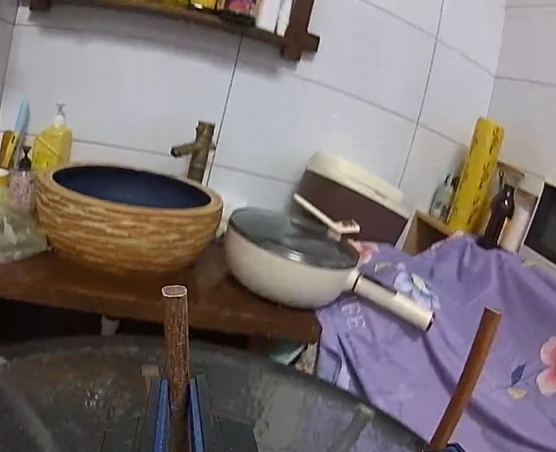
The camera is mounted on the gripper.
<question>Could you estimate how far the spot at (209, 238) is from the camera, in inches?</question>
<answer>31.0 inches</answer>
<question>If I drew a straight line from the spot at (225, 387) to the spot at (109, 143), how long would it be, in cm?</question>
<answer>73.5 centimetres</answer>
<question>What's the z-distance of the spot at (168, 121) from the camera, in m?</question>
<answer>1.015 metres</answer>
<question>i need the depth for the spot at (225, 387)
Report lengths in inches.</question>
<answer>20.3 inches</answer>
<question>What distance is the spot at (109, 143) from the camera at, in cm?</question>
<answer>98.4 centimetres</answer>
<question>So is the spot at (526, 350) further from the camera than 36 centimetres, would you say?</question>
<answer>yes</answer>
